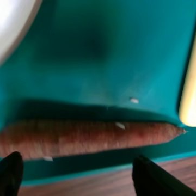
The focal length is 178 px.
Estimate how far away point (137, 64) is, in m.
0.11
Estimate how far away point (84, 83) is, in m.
0.12
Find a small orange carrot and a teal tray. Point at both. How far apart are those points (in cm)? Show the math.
Small orange carrot: pixel (86, 138), depth ~ 12.3 cm
Teal tray: pixel (110, 65), depth ~ 11.0 cm
Difference across the image ~ 5.0 cm
Depth difference = 12.3 - 11.0 = 1.3 cm
Straight-line distance = sqrt(difference across the image**2 + depth difference**2) = sqrt(5.0**2 + 1.3**2) = 5.2 cm
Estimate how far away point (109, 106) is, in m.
0.12
